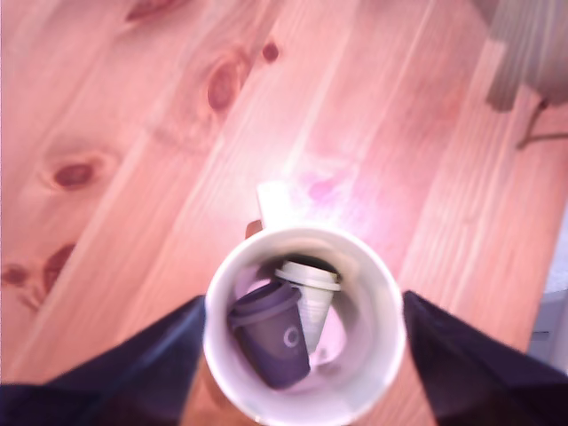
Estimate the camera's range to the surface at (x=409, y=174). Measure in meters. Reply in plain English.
Around 0.259 metres.
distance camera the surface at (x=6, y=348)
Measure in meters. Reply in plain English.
The depth is 0.227 metres.
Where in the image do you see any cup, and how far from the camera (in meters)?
(x=391, y=311), 0.164 metres
